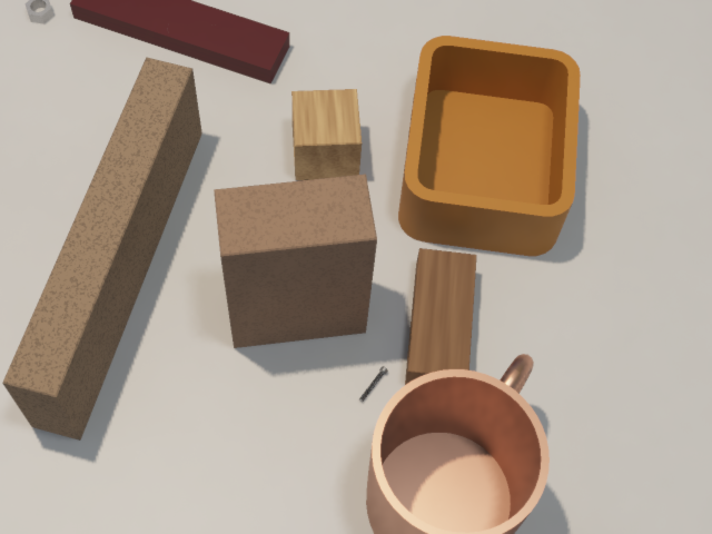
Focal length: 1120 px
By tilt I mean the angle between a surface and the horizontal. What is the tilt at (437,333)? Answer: 0 deg
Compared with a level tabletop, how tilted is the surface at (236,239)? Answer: 0 deg
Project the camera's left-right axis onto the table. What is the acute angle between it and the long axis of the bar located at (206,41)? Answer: 21 deg
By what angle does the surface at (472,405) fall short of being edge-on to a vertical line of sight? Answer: 1 deg
